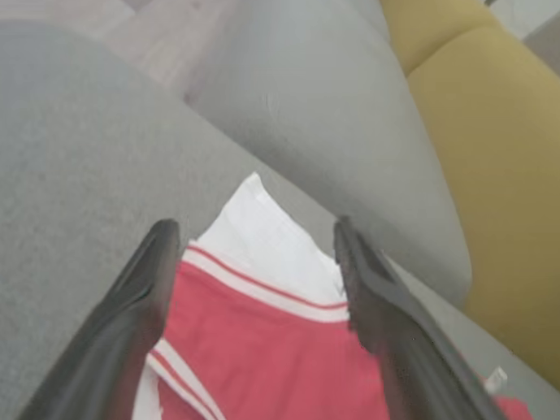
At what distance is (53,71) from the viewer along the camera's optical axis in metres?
0.282

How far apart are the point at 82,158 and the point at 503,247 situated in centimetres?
82.1

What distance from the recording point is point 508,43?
1.236 meters

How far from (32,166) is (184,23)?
1.143 m

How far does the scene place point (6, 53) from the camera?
26.3cm

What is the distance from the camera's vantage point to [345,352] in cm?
31.4

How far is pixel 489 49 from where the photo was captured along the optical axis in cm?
124.4

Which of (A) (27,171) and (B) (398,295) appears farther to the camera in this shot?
(A) (27,171)

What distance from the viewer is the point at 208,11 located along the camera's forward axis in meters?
1.357

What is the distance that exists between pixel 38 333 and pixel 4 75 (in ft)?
0.601

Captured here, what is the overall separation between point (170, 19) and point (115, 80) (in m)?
0.985

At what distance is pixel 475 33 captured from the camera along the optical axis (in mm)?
1365

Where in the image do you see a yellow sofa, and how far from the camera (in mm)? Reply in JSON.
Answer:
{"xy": [545, 171], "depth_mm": 859}

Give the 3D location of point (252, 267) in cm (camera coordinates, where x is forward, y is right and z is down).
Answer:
(29.5, -2.1, 4.2)

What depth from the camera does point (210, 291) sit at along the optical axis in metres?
0.257

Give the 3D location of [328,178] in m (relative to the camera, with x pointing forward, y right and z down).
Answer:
(0.597, 0.072, -0.048)

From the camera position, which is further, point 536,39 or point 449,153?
point 536,39
